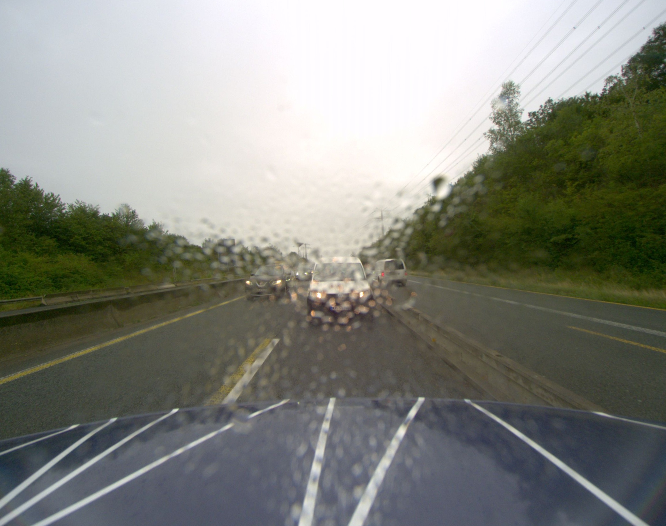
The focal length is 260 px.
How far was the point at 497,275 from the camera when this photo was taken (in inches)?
769

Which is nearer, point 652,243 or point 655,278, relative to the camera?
point 655,278

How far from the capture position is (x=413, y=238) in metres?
48.7

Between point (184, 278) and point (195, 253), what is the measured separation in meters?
18.3

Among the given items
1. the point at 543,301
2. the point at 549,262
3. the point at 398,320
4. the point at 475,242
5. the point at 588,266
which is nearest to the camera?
the point at 398,320

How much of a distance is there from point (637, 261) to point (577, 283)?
2286 millimetres

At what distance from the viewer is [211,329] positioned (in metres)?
7.24

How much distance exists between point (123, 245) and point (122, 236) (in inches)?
90.8

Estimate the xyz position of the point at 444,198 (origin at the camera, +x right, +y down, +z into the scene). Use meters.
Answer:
(18.69, -10.68, 44.10)

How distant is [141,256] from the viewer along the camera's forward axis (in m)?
43.2

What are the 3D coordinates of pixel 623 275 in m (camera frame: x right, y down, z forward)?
(12.12, 0.52, 10.92)

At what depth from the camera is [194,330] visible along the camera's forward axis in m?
7.14

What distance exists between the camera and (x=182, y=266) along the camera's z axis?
54400mm

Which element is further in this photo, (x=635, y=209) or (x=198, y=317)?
(x=635, y=209)

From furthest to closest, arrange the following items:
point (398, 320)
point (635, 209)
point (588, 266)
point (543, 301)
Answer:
point (588, 266)
point (635, 209)
point (543, 301)
point (398, 320)

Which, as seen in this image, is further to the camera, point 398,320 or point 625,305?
point 625,305

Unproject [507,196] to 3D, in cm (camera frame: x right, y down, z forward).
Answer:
(1625, -616, 2445)

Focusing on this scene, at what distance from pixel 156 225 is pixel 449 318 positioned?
56.1 metres

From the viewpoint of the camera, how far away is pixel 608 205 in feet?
42.8

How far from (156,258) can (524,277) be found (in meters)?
52.7

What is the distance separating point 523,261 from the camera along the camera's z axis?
17689mm

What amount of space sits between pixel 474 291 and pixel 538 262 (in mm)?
6049

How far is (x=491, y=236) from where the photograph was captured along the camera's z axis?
2135 cm
